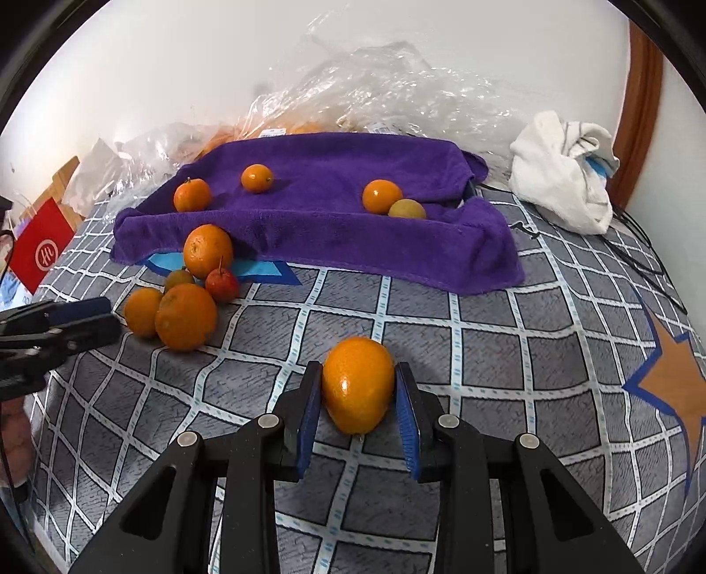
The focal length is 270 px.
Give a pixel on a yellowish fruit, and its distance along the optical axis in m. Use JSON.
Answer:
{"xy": [407, 209], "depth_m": 0.184}

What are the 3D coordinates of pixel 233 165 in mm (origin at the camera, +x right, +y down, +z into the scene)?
(-170, -184, 311)

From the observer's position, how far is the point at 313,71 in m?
0.321

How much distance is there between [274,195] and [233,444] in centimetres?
24.3

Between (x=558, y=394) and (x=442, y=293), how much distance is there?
0.094 meters

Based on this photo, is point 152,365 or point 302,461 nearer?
point 302,461

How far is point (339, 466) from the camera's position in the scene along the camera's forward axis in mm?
101

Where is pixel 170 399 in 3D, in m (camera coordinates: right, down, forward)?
(-0.104, 0.055, 0.117)

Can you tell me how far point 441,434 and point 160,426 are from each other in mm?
138

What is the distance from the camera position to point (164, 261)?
0.654ft

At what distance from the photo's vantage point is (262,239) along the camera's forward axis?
178 mm

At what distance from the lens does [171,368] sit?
12.9cm

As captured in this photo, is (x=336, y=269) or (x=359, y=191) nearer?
(x=336, y=269)

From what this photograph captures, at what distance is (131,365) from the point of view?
0.129 metres

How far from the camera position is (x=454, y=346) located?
0.137 m

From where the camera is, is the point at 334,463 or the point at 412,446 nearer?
the point at 412,446

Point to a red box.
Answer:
[40, 252]

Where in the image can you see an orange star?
(675, 375)

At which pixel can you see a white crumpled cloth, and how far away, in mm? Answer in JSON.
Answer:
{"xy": [563, 170], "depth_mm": 185}

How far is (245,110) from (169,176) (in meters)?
0.193

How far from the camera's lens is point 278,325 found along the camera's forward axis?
0.495 feet
